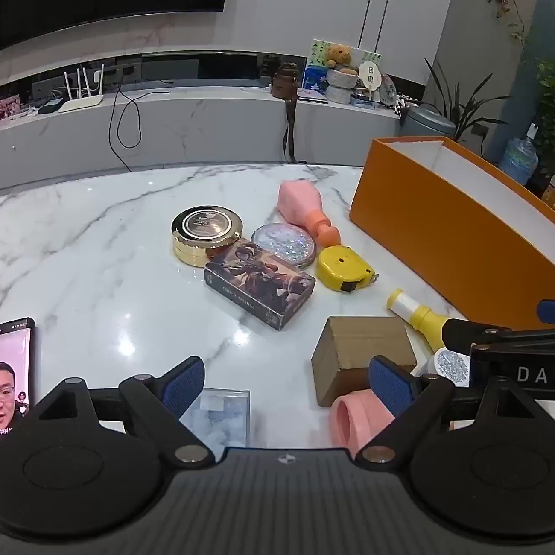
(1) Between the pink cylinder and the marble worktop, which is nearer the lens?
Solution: the pink cylinder
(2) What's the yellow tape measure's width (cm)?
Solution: 5.4 cm
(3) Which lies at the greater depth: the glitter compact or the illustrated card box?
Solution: the glitter compact
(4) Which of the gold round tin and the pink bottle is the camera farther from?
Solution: the pink bottle
